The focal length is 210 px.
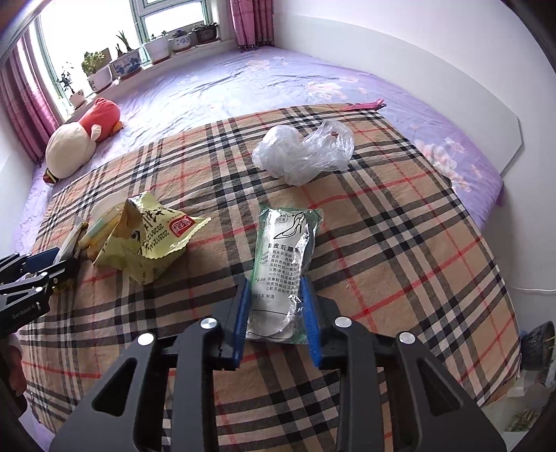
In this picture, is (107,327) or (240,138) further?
(240,138)

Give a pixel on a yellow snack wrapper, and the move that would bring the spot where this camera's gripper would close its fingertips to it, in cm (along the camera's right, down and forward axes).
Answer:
[153,243], offset (-7.9, -2.7, -1.1)

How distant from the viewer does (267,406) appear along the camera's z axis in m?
0.09

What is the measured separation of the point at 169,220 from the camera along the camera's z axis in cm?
12.5

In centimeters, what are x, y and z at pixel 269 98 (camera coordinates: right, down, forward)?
(-3.3, -55.2, 78.5)

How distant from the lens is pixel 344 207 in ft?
0.52

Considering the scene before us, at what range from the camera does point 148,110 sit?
0.85 metres

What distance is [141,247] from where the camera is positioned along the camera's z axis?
12.6 cm

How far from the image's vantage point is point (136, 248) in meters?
0.12

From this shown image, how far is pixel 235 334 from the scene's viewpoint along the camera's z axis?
2.88 inches

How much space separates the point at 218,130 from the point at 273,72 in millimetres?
1055

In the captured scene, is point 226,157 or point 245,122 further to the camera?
point 245,122

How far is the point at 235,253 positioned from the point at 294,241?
4.1 centimetres

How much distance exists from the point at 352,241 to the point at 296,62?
138.6 cm

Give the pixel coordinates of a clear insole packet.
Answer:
(283,264)

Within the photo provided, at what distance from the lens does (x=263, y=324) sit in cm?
10.9

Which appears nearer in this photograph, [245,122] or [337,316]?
[337,316]

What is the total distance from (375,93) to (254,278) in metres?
1.02

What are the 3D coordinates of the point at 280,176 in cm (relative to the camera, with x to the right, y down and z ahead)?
(0.2, -4.1, 16.5)
